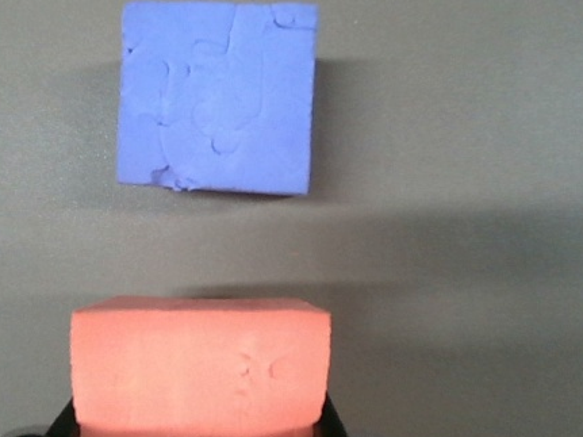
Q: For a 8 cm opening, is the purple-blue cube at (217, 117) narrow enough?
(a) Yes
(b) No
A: (a)
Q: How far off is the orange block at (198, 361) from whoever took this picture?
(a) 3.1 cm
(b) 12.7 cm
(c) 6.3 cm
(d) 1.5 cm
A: (b)
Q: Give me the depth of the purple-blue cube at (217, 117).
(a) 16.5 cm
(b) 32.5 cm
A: (a)
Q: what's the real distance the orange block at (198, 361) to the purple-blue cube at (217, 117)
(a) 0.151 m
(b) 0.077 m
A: (b)
